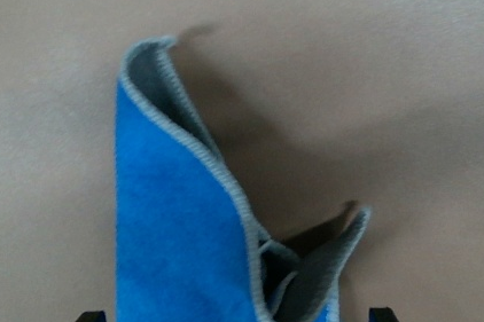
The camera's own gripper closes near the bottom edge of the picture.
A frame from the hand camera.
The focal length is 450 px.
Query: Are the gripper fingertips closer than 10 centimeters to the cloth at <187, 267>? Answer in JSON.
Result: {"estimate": true}
